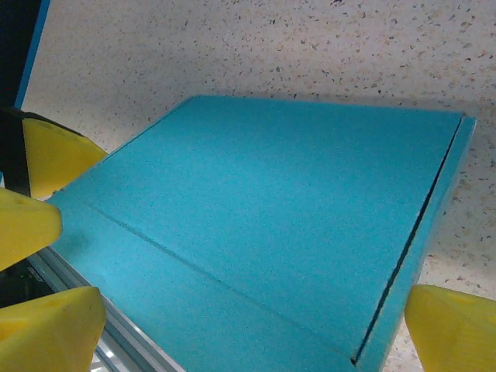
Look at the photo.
The horizontal offset in the image from the tool tip to the box seen at (257, 230) is 0.2 cm to the right.
The box seen at (257, 230) is at a depth of 12.5 cm.
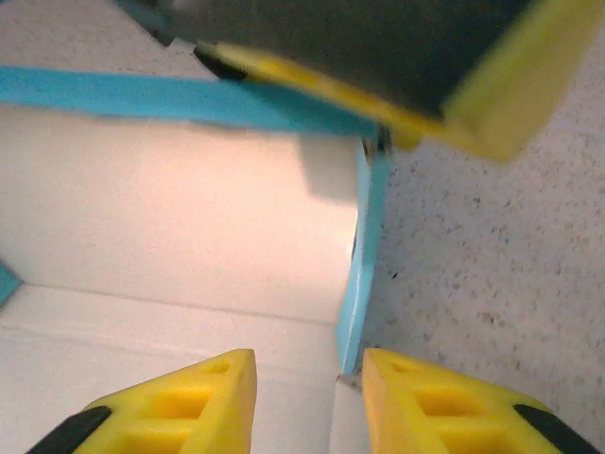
The horizontal offset in the image from the tool tip to the narrow blue strip seen at (259, 106) is 1.2 cm to the left.
The narrow blue strip seen at (259, 106) is at a depth of 9.0 cm.
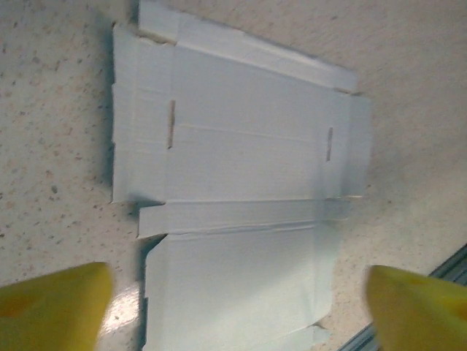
The horizontal offset in the image from the tool tip to the thin cardboard seen at (242, 133) is 0.4 cm to the right.
The thin cardboard seen at (242, 133) is at a depth of 27.3 cm.
